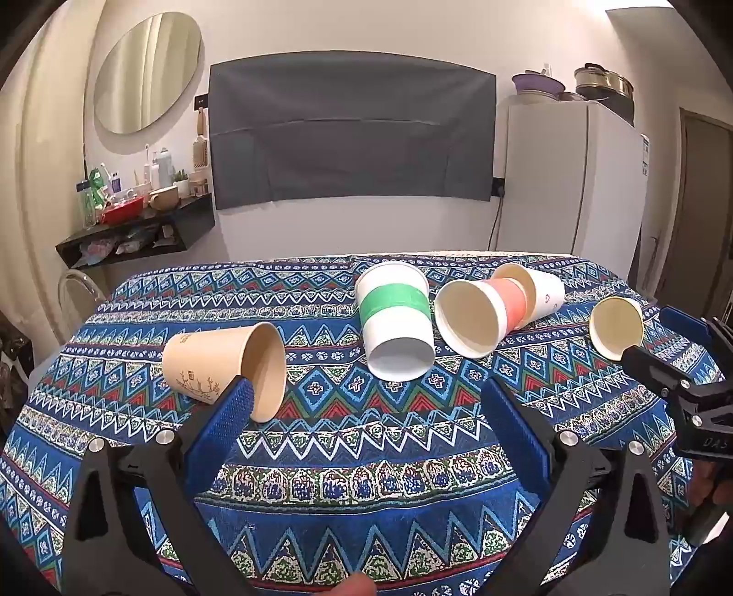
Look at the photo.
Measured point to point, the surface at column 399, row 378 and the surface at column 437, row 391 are 3.3 centimetres apart.
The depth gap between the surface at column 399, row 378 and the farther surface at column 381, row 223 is 88.4 centimetres.
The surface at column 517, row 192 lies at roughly 102.6 centimetres from the camera.
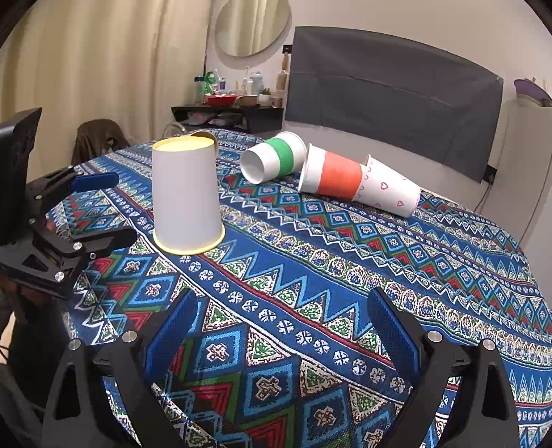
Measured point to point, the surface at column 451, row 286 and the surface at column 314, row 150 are 23.7 centimetres apart.
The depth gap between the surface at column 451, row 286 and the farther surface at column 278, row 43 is 81.8 centimetres.
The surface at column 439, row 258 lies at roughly 21.8 centimetres from the camera.
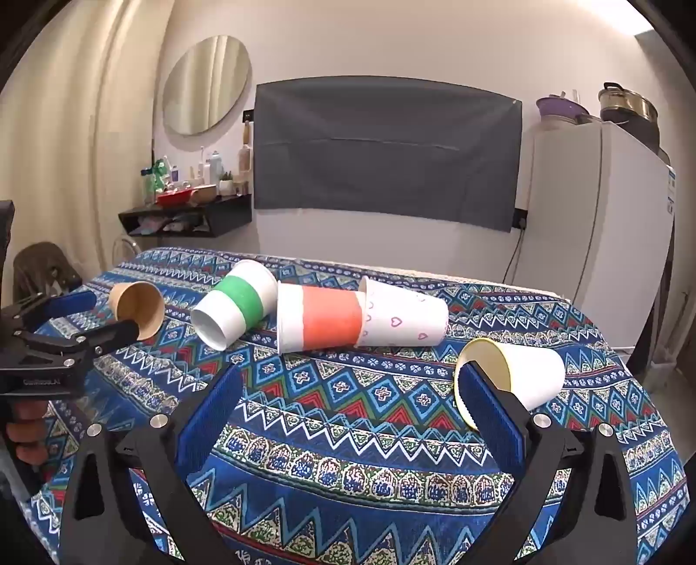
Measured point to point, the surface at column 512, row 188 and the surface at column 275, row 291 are 108.1 centimetres apart.
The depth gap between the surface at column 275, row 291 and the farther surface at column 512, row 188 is 61.7 centimetres.
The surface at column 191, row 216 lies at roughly 97.9 centimetres from the camera.
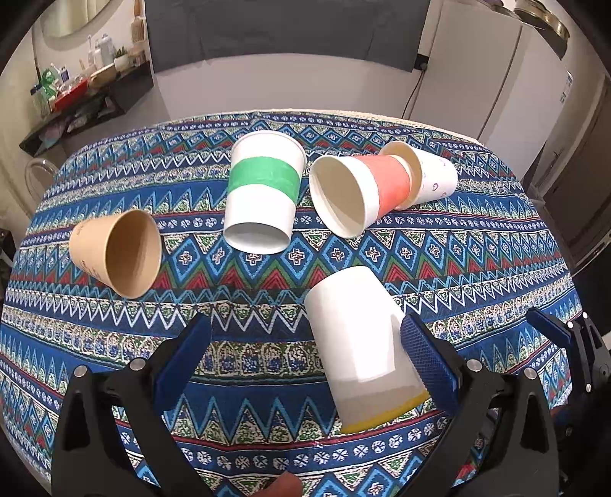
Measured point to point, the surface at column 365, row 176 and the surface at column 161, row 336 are 20.5 centimetres apart.
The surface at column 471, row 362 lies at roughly 6.3 centimetres from the camera.
